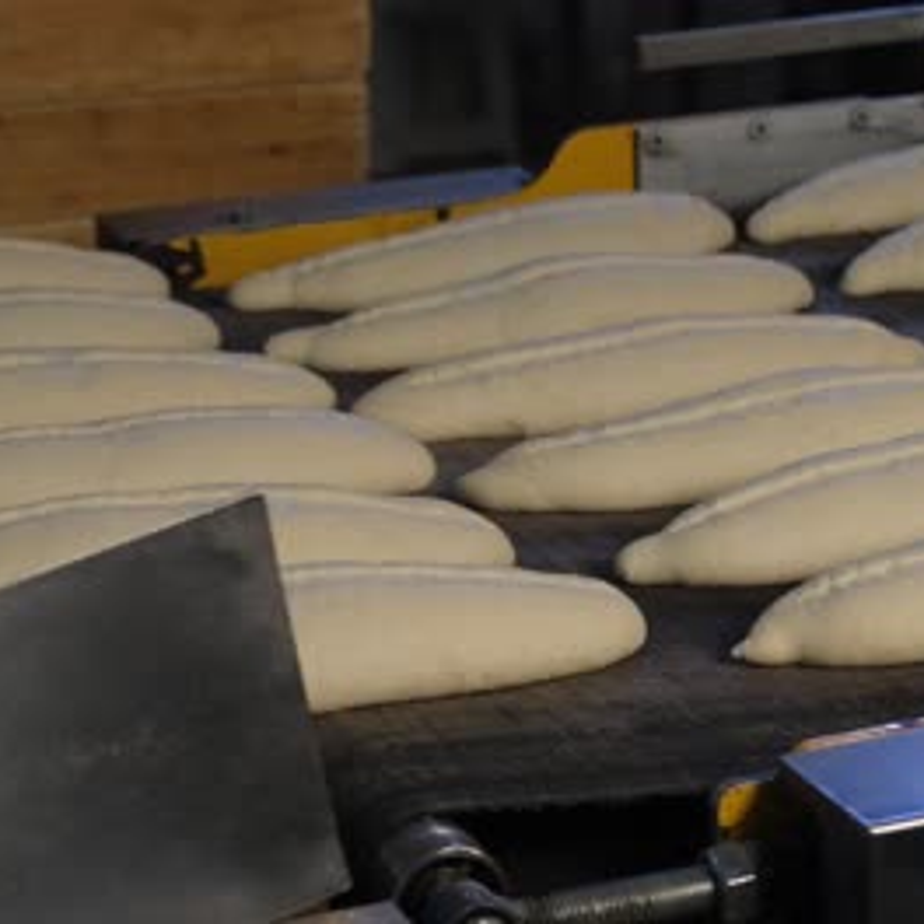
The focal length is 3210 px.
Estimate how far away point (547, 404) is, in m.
1.681
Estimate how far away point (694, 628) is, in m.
1.431
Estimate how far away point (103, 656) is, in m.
1.104
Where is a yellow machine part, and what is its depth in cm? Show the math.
Location: (327, 236)
Opposite edges: (204, 264), (635, 155)
Span in pixels = √((635 − 204)² + (264 − 155)²) = 445 px
Actual span ≈ 30.0 cm
Depth = focal length × actual span / span in pixels = 3210 × 30.0 / 445 = 216.4 cm
